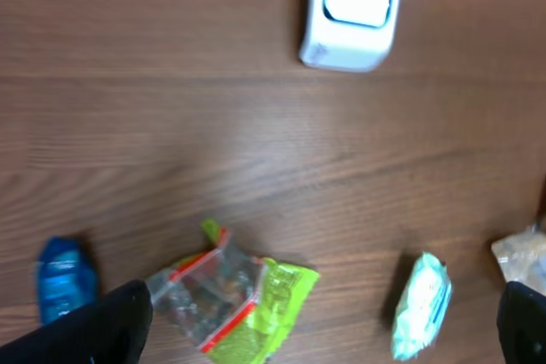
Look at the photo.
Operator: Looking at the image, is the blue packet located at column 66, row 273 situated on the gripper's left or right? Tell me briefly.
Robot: left
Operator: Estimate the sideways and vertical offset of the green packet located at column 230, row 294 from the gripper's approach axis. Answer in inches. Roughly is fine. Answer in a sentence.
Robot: You'd move 3 in left and 6 in down.
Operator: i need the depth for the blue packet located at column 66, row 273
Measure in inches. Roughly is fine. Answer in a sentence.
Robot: I'd say 11 in.
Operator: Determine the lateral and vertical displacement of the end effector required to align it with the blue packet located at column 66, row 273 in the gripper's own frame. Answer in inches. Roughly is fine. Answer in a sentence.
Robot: Go 8 in left and 5 in down.
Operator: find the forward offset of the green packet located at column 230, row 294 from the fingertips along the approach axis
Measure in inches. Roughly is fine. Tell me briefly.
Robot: Looks like 6 in.
